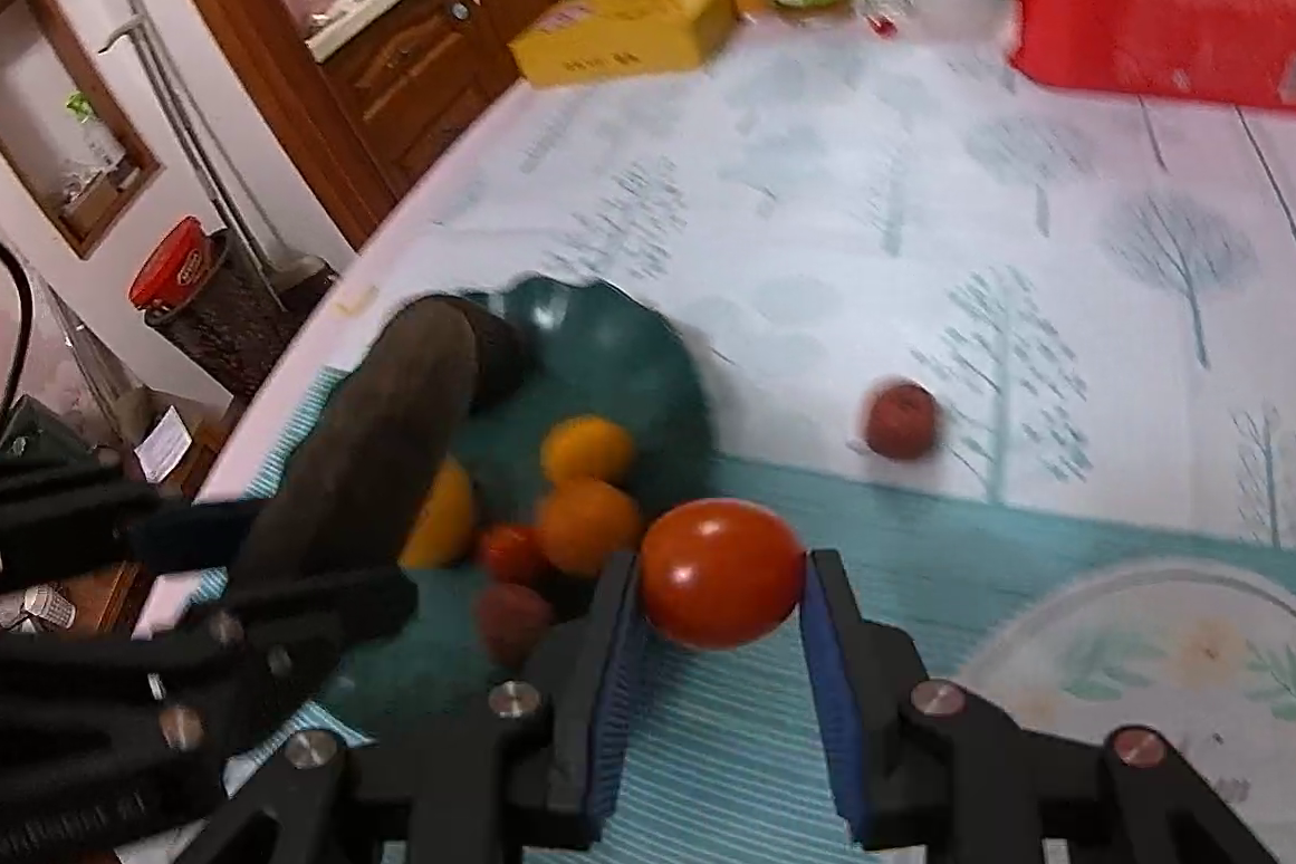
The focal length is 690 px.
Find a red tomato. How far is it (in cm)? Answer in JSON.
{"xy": [722, 573], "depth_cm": 10.9}
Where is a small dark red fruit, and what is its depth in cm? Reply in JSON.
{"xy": [901, 419], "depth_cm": 25.0}
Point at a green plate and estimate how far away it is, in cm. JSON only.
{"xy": [631, 349], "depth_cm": 30.9}
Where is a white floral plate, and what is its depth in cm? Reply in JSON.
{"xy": [1222, 696], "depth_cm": 17.6}
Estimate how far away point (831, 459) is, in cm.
27.4
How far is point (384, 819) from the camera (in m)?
0.062
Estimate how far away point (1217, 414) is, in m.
0.239
